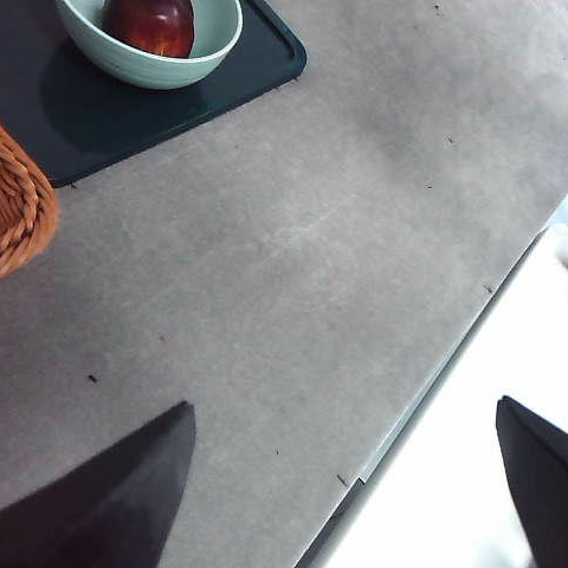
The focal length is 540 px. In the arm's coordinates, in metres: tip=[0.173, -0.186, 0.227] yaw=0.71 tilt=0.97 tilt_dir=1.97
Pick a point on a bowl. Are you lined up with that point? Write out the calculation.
Bowl: at (149, 65)
Where the gripper would land if lowered straight down: (188, 528)
Error right in the image: about -0.074 m
Error up in the image: about 0.254 m
Image right, in the arm's axes = (cos(yaw), sin(yaw)) = (cos(0.71), sin(0.71)) = (0.758, 0.652)
Image up, in the arm's axes = (-sin(yaw), cos(yaw)) = (-0.652, 0.758)
Move = error right * image right + error up * image up = -0.074 * (0.758, 0.652) + 0.254 * (-0.652, 0.758) = (-0.222, 0.144) m
Goal = tip + move = (0.173, -0.186) + (-0.222, 0.144) = (-0.049, -0.042) m
Length of the move = sqrt((-0.222)^2 + 0.144^2) = 0.265 m
Lined up (within 0.02 m)? 0.265 >= 0.02, so no
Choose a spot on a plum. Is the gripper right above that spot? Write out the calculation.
Plum: at (152, 25)
Where the gripper would land if lowered straight down: (188, 528)
Error right in the image: about -0.079 m
Error up in the image: about 0.288 m
Image right, in the arm's axes = (cos(yaw), sin(yaw)) = (cos(0.71), sin(0.71)) = (0.758, 0.652)
Image up, in the arm's axes = (-sin(yaw), cos(yaw)) = (-0.652, 0.758)
Move = error right * image right + error up * image up = -0.079 * (0.758, 0.652) + 0.288 * (-0.652, 0.758) = (-0.248, 0.167) m
Goal = tip + move = (0.173, -0.186) + (-0.248, 0.167) = (-0.075, -0.019) m
Length of the move = sqrt((-0.248)^2 + 0.167^2) = 0.299 m
Lined up (within 0.02 m)? 0.299 >= 0.02, so no
